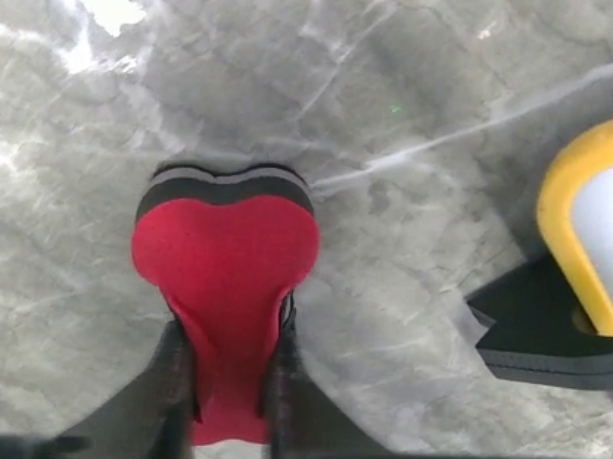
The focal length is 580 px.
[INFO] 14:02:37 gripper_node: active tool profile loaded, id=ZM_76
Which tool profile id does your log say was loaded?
The loaded tool profile id is ZM_76.
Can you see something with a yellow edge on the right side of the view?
Yes, at the right edge.
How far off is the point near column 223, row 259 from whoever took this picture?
11.4 centimetres
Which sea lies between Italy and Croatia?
The Adriatic Sea lies between Italy and Croatia.
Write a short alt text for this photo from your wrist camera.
Red and black object on grey marbled surface
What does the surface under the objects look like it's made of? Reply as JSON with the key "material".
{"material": "marble or a marble-look material"}
